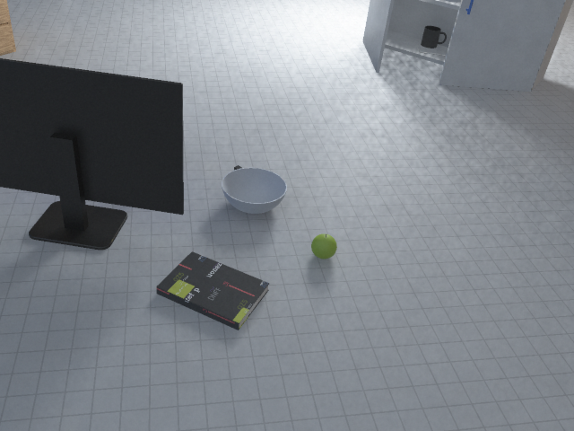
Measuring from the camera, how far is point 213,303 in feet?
4.20

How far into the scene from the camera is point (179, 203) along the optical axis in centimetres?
140.4

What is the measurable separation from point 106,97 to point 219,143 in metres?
0.69

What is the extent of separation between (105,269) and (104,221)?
0.19 m

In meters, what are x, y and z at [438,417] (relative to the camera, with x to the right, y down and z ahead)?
(0.298, 0.400, 1.126)

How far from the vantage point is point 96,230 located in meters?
1.47

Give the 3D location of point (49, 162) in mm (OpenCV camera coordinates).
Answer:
(-590, -133, 1377)

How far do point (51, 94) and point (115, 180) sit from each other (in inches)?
9.85

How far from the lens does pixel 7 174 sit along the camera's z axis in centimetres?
141.5

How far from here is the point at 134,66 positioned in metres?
2.39

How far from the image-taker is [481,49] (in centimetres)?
245.6

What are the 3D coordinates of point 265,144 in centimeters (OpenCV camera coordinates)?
(-7.4, -24.8, 195.5)

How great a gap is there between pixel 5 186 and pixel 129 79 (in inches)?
19.42

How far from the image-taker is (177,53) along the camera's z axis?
8.401 ft

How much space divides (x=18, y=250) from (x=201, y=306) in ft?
1.67

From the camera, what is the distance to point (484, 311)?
1390 mm

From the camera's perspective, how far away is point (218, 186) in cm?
171.2

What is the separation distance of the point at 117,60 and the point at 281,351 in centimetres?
171.1
